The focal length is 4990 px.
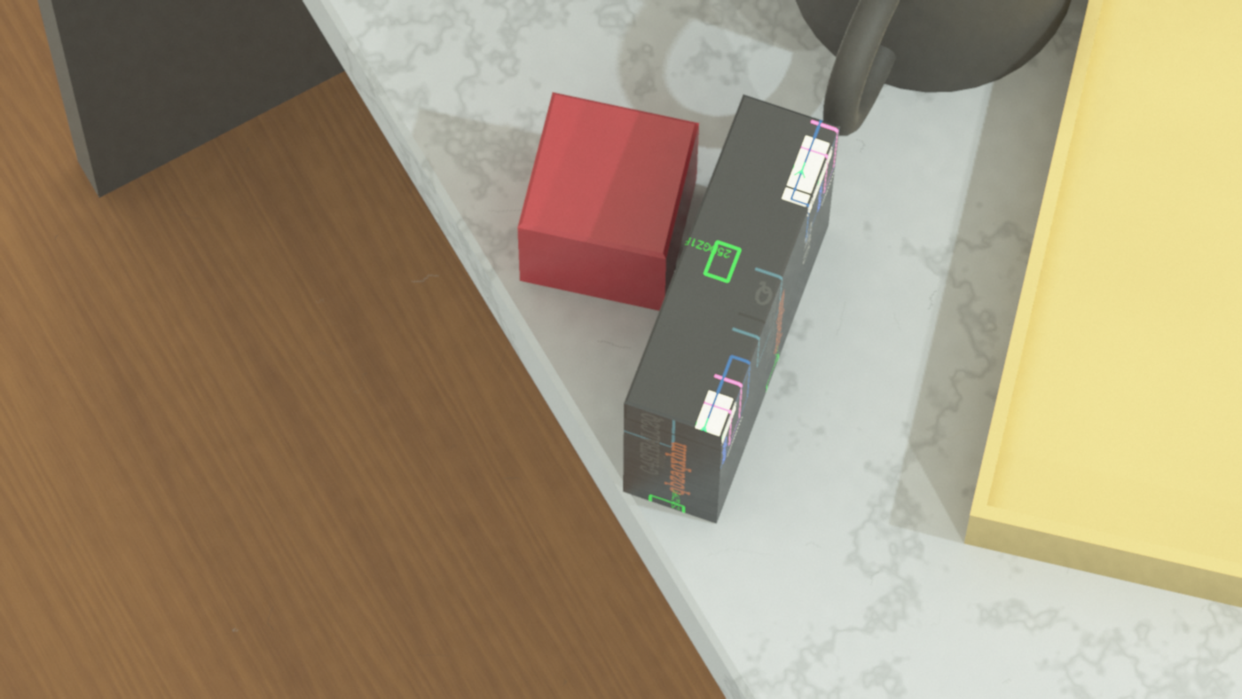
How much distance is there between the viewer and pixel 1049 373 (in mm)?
1414

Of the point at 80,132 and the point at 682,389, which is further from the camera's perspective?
the point at 80,132

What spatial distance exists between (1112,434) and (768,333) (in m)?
0.111

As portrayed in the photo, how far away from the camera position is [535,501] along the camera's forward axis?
2108mm

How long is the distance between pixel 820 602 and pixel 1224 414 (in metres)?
0.127

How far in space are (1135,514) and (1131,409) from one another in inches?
1.23

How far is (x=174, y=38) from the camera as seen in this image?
2059mm

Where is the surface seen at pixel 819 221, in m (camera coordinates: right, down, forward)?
(0.056, -0.036, 1.400)

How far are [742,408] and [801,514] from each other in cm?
5.2

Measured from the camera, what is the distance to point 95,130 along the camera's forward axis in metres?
2.095

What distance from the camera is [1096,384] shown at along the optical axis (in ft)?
4.636

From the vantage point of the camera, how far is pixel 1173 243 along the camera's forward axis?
1.429 meters

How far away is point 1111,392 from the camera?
1.412 meters

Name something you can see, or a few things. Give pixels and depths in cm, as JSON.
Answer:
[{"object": "box", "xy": [728, 309], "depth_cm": 134.6}]

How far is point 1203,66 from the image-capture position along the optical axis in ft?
4.752

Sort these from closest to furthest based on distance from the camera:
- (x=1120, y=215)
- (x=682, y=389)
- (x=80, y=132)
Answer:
(x=682, y=389)
(x=1120, y=215)
(x=80, y=132)

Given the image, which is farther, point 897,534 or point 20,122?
point 20,122

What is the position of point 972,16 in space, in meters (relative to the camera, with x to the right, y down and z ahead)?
(0.099, -0.093, 1.401)
